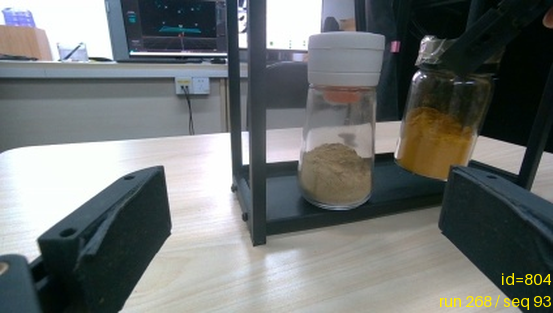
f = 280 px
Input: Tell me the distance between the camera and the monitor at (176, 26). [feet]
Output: roughly 5.7ft
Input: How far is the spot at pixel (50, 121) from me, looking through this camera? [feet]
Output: roughly 4.5ft
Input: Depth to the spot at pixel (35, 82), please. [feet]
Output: roughly 4.2ft
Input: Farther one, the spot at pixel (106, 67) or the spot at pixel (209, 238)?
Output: the spot at pixel (106, 67)
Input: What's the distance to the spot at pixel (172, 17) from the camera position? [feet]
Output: roughly 5.6ft
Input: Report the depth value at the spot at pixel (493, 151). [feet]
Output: roughly 1.6ft
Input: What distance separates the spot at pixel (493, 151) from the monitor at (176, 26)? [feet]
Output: roughly 5.8ft
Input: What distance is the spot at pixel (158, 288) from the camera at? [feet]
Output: roughly 0.6ft
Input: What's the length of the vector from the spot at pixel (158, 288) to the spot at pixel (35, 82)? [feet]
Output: roughly 5.1ft
